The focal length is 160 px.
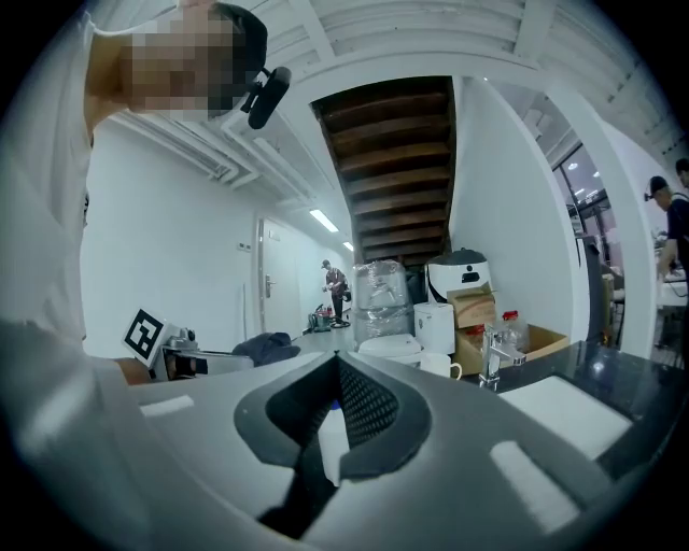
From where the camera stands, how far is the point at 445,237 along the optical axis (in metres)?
1.99

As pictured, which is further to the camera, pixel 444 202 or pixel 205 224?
pixel 444 202

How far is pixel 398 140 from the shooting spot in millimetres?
1292

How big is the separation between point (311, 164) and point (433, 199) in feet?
5.10

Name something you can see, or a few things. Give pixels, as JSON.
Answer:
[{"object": "dispenser", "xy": [331, 442]}]

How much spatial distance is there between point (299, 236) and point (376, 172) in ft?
6.76

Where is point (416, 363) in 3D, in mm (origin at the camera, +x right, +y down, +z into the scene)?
(504, 615, 964)

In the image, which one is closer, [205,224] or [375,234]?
[205,224]

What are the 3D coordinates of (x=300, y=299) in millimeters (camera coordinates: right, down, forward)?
(-768, 519, 3018)

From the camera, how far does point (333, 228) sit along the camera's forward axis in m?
3.53

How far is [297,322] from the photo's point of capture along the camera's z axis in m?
2.82

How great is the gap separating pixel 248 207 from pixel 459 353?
2.77 metres

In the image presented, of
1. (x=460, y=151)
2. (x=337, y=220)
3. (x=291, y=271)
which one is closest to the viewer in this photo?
(x=460, y=151)

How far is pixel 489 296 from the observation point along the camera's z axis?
900mm

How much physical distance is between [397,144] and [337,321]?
3.20 m

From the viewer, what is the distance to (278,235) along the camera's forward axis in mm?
2566

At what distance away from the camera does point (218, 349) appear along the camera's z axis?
1.40 metres

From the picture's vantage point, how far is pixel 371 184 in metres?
1.65
